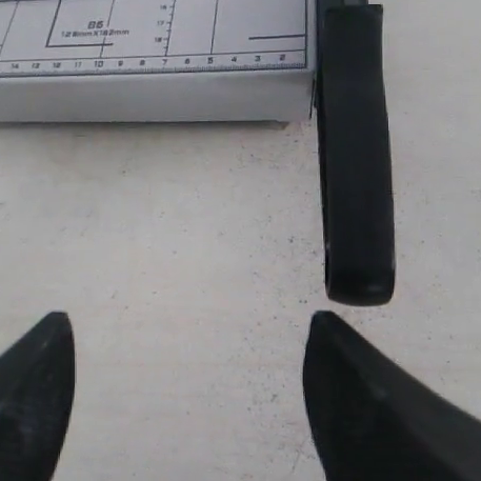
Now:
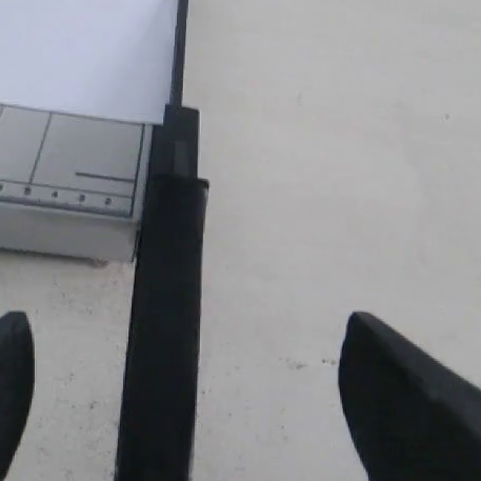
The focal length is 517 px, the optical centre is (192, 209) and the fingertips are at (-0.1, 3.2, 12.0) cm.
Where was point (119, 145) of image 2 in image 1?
[285, 4]
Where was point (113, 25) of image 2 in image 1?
out of view
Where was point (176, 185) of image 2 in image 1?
[347, 15]
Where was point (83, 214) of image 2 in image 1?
[262, 71]
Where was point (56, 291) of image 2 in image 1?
[245, 152]
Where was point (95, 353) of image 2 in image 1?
[287, 199]
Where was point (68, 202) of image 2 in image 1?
[247, 64]
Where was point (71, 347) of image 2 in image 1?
[265, 196]
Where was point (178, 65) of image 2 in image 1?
out of view
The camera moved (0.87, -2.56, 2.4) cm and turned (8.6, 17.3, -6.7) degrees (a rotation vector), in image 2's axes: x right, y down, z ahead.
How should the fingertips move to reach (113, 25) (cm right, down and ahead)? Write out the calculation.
Match in image 1: out of view, so can't triangulate
Depth: about 26.6 cm
Right of the camera = (x - centre x) * depth / focal length = (113 - 192) * 26.6 / 517 = -4.1 cm
Down from the camera = (y - centre y) * depth / focal length = (25 - 209) * 26.6 / 517 = -9.5 cm
Offset = (right, down, depth) - fingertips = (-4.1, -9.5, 26.6) - (-0.1, 3.2, 12.0) = (-4.0, -12.7, 14.6) cm
If I closed now, would that point be between the fingertips? no
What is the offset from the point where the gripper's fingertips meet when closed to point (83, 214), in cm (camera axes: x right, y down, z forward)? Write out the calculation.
Match in image 1: (262, 71)
Lens distortion: small
Without the rotation = (262, 71) rotated by (-8.6, -17.3, 6.7) degrees = (116, 152)
Disparity in y = 152 - 214 = -62 px
Pixels from centre = 152 - 209 = -57 px
Depth = (focal length * move down - pixels from centre * move ahead) / disparity = (517 * (-2.56) - (-57) * 2.4) / (-62) = (-1323.52 - (-136.8)) / (-62) = -1186.72 / (-62) = 19.1 cm
Right of the camera = (x - centre x) * depth / focal length = (83 - 192) * 19.1 / 517 = -4.0 cm
Down from the camera = (y - centre y) * depth / focal length = (214 - 209) * 19.1 / 517 = 0.2 cm
Offset = (right, down, depth) - fingertips = (-4.0, 0.2, 19.1) - (-0.1, 3.2, 12.0) = (-3.9, -3.0, 7.1) cm
If I closed now, would that point be between the fingertips? no
